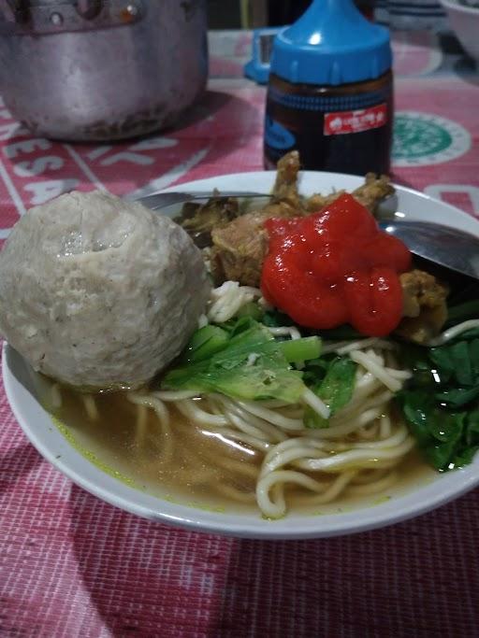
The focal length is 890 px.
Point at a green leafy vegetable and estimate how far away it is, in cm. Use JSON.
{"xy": [244, 364], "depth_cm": 37.1}
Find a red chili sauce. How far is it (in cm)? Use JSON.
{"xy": [336, 270], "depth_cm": 36.8}
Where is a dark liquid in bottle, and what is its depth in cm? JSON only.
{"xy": [331, 124], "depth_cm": 49.8}
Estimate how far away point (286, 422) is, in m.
0.379
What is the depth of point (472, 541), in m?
0.348
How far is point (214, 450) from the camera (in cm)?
37.8
